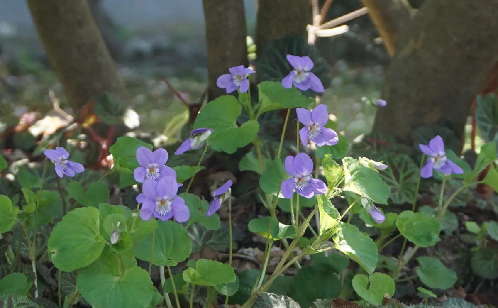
How far apart, point to point, are the flower stem seen at (35, 231) and the slender green stem seen at (230, 240), in centimeters? Roughly is fine. Number only. 8
Can you tell me which is farther away, the slender green stem seen at (230, 240) or point (271, 72)? point (271, 72)
I'm checking: the flower stem seen at (35, 231) further than 18 centimeters from the camera? Yes or no? yes
Find the distance between point (437, 32) and the camera. Report lengths in centimeters. Roughly is fine. Number only. 40
If I'm looking through this camera, how far away is point (292, 174), in centimeters? Roughly is fine. Number only. 25
how far away is point (495, 131) from point (271, 72)
Report lengths in centimeters. Roughly is fine. Number only. 13
How far is point (495, 131) from me, looking through this camera, in centimeters? Roughly is fine. Number only. 38
Length of the straight line joining point (437, 32) and point (292, 174), in centimeters? Roughly is fine. Number only. 19
